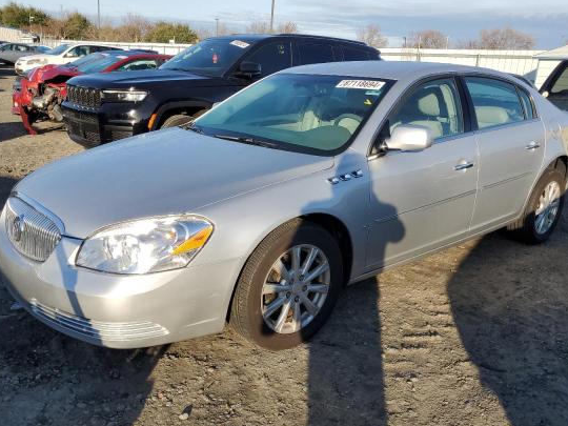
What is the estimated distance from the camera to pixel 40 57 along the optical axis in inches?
785

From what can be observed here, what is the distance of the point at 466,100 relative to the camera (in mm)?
4045

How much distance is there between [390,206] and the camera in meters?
3.41

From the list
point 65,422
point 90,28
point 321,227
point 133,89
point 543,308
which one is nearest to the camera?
point 65,422

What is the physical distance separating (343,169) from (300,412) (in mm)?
1403

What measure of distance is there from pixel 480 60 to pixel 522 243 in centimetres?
1801

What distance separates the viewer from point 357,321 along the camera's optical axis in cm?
353

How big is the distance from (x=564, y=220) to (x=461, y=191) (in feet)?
9.02

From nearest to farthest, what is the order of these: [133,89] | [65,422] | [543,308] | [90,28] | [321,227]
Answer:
[65,422]
[321,227]
[543,308]
[133,89]
[90,28]

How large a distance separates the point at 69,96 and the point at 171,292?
5.56 m

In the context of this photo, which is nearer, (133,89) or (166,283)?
(166,283)

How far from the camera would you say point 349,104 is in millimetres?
3684

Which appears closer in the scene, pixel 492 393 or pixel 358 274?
pixel 492 393

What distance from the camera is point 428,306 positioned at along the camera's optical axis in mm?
3773

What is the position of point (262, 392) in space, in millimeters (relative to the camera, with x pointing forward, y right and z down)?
(2794, -112, 943)

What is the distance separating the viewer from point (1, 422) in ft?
8.24

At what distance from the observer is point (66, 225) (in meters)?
2.69

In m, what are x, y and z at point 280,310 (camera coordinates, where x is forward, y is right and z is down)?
(3.08, -0.02, 0.57)

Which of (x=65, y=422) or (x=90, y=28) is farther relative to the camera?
(x=90, y=28)

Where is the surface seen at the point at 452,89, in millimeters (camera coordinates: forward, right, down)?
(3997, 1276, -929)

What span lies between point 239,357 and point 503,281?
7.65 ft

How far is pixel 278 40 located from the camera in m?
7.22

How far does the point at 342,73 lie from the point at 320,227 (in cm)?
151
